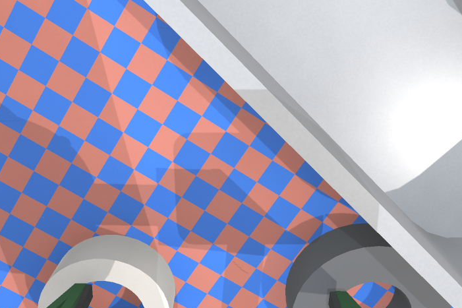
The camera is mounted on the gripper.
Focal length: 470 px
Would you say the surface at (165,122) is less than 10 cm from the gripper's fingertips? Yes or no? Yes.
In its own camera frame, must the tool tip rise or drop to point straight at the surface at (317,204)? Up.
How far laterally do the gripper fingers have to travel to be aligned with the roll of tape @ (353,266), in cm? Right 5 cm.
